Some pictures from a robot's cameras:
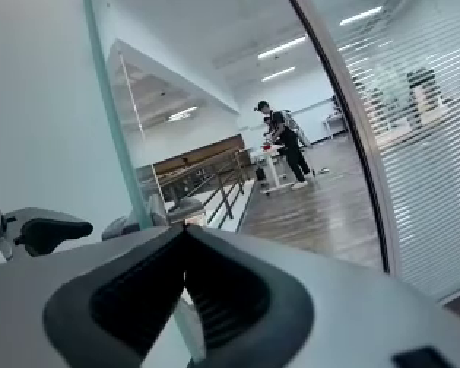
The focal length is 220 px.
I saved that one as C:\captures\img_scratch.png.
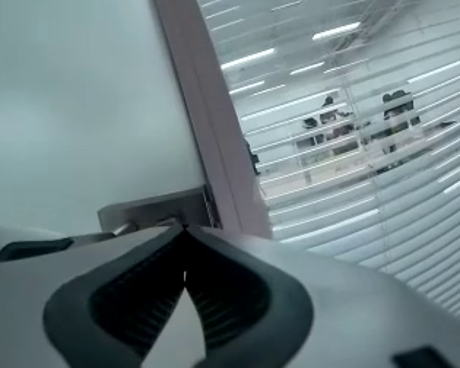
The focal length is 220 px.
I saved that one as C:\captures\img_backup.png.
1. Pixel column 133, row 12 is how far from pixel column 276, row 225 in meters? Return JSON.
{"answer_m": 0.40}
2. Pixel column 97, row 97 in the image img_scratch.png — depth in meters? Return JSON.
{"answer_m": 0.81}
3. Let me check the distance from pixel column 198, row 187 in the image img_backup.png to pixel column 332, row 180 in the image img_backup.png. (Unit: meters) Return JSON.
{"answer_m": 0.18}
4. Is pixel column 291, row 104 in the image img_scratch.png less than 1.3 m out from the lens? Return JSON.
{"answer": false}
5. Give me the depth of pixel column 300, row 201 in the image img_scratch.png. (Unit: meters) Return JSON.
{"answer_m": 3.12}
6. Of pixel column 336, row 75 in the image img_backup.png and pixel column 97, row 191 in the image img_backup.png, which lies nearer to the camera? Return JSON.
{"answer": "pixel column 336, row 75 in the image img_backup.png"}
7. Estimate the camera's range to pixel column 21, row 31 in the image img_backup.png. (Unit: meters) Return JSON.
{"answer_m": 0.28}
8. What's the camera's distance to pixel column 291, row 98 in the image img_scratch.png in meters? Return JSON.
{"answer_m": 2.95}
